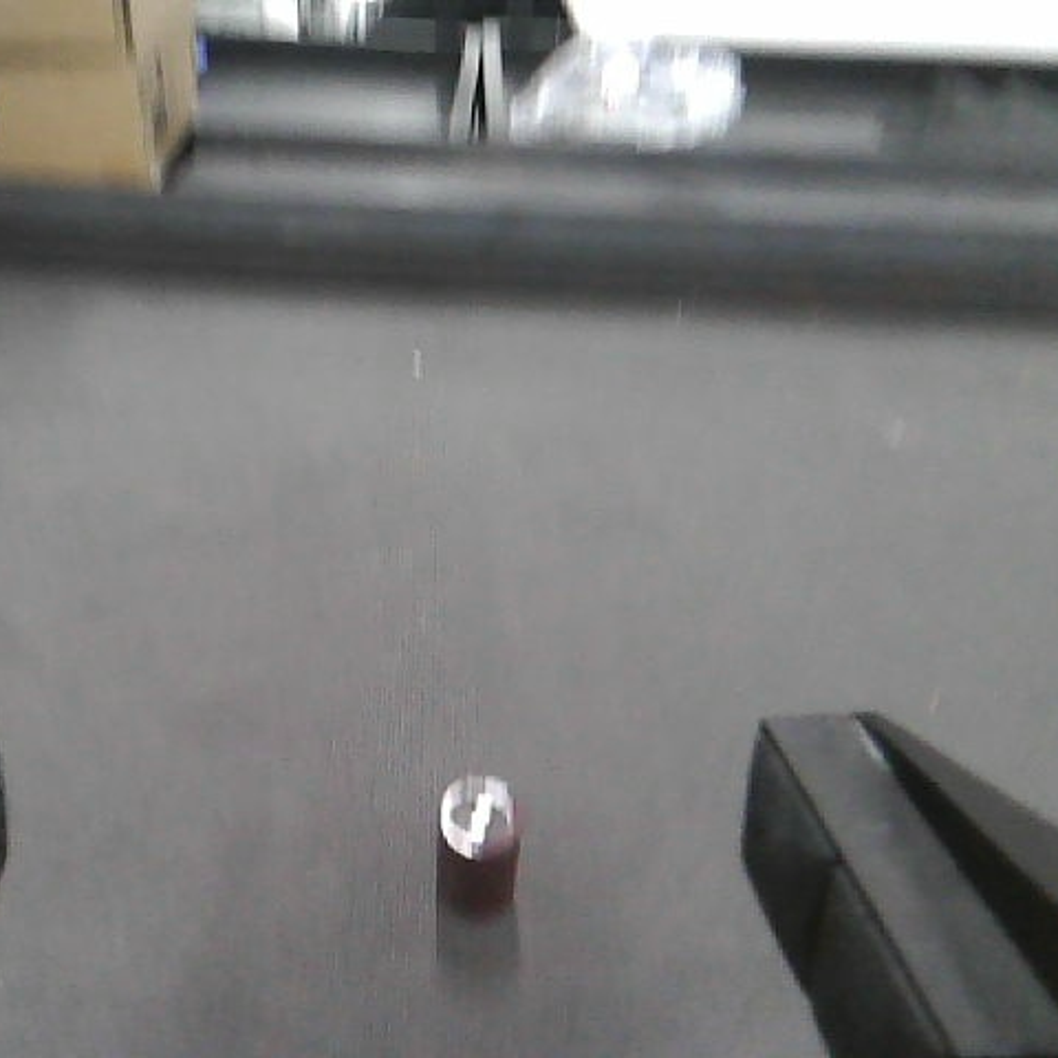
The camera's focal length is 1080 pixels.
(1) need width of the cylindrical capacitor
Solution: roughly 2.7 centimeters
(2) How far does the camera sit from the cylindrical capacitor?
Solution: roughly 36.9 centimeters
